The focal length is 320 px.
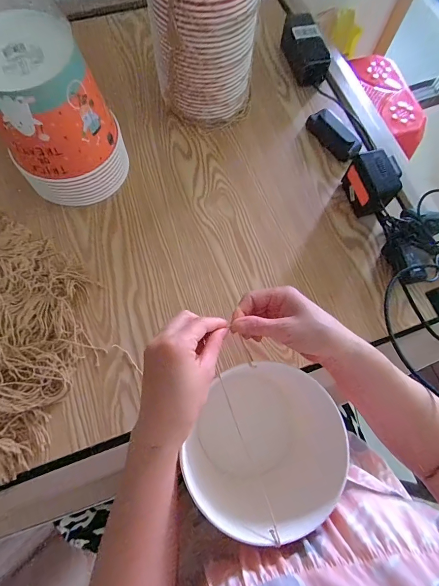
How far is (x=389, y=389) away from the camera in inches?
13.34

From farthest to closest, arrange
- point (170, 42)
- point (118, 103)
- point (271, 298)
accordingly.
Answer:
point (118, 103) > point (170, 42) > point (271, 298)

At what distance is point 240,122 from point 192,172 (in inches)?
5.62

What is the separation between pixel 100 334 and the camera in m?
0.465

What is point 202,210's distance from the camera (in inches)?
21.19

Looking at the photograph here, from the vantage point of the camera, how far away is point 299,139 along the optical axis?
1.944 feet

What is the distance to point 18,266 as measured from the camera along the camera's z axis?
456 mm

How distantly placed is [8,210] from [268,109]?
49.3 centimetres

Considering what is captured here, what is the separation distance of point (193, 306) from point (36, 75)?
1.107 ft

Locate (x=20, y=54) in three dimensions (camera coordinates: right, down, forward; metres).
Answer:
(-0.234, -0.280, 0.379)

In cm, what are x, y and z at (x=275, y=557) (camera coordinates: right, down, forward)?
(5.2, 24.6, 30.0)

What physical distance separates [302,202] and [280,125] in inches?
6.54

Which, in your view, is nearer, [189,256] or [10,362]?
[10,362]

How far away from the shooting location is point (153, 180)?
552 mm

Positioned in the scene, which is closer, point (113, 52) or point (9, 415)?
point (9, 415)

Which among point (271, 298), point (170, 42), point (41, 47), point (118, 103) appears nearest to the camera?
point (271, 298)

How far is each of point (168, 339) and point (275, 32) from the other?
714mm

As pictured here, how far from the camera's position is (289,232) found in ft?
1.748

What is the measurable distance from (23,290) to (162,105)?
16.52 inches

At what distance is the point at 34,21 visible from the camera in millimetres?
403

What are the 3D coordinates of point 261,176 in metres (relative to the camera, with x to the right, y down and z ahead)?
(0.074, -0.205, 0.564)
